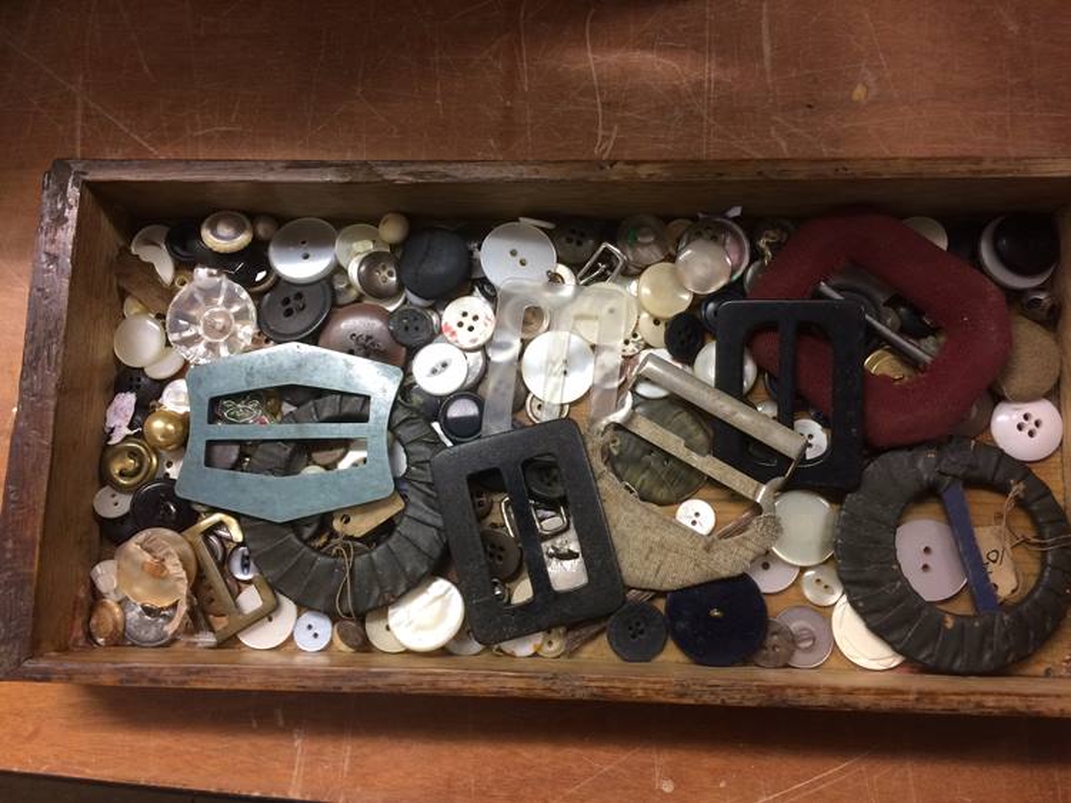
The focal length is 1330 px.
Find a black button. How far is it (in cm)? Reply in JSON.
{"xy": [718, 620], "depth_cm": 35.9}
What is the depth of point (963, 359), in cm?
35.8
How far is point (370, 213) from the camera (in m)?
0.383
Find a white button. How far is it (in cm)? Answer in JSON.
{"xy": [427, 615], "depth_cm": 36.4}
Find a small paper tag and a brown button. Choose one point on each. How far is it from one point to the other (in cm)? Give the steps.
Small paper tag: pixel (998, 560), depth ≈ 36.4 cm
Brown button: pixel (361, 335), depth ≈ 38.0 cm
Gap across the image ≈ 18.7 cm
Depth gap = 38.0 - 36.4 = 1.6 cm
Distance = √(gap across the image² + depth gap²) = √(18.7² + 1.6²) = 18.8 cm
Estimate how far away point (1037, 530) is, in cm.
36.2
